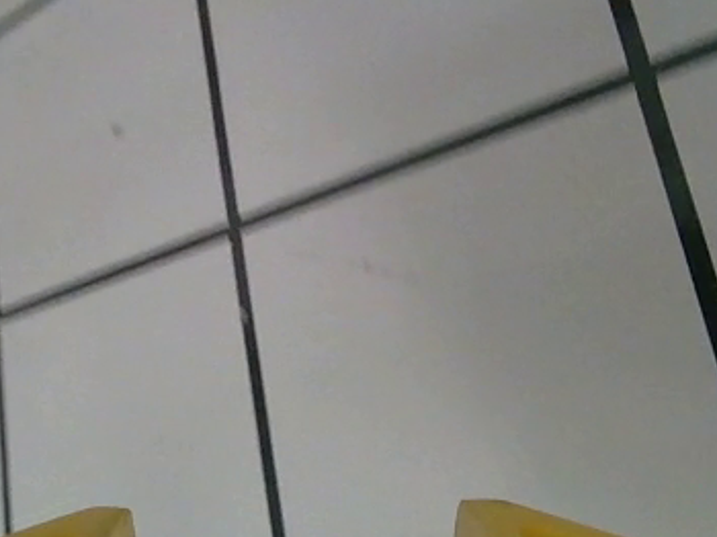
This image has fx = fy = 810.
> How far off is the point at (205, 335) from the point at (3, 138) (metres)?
0.114 metres
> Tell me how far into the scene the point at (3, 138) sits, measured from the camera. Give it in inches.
10.2 inches
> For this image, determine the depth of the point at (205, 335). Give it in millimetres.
204 millimetres
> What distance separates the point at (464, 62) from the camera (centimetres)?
17.6 centimetres
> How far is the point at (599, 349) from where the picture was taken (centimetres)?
15.5 centimetres
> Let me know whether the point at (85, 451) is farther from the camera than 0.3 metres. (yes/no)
no
